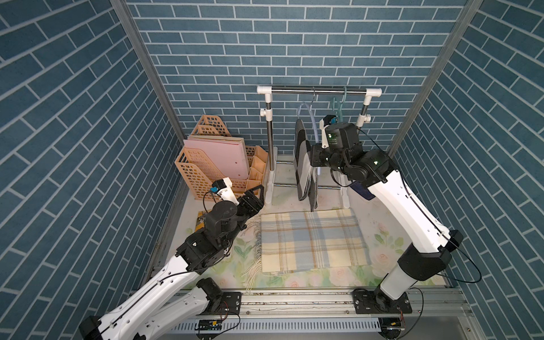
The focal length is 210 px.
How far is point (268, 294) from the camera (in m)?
0.782
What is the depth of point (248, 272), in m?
0.821
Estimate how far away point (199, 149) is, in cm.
86.8
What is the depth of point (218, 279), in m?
0.807
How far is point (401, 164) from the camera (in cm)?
116.3
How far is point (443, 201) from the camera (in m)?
0.861
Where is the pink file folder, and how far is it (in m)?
(229, 159), 0.923 m
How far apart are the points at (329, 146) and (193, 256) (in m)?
0.410
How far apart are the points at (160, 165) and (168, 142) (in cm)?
14.2
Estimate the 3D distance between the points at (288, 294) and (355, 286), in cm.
25.7
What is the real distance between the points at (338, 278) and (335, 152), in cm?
56.4
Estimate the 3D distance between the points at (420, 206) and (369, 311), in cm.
51.2
